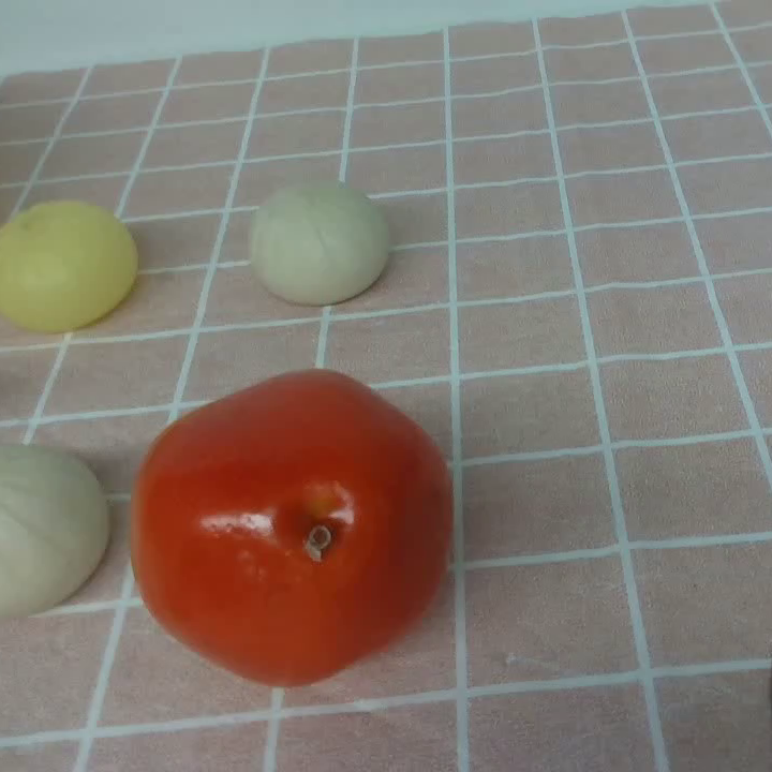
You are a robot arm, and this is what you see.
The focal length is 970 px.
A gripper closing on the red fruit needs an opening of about 7.6 cm.
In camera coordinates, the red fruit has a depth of 21.2 cm.
